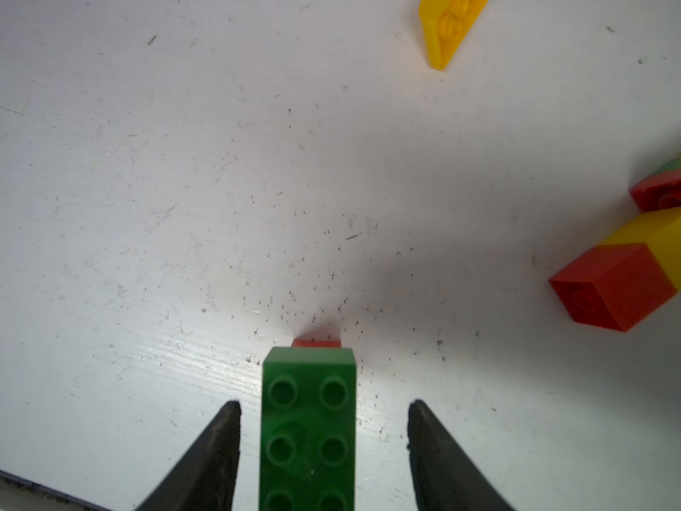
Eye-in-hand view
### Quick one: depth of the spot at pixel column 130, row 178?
7.3 inches

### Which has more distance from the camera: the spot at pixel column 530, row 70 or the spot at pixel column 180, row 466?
The spot at pixel column 530, row 70

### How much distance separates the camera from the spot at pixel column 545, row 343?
7.8 inches

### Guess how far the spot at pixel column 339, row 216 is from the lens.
7.6 inches

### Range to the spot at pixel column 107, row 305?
7.2 inches

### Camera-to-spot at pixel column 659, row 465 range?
7.9 inches

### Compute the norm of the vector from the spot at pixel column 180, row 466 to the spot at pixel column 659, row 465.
11.4 inches

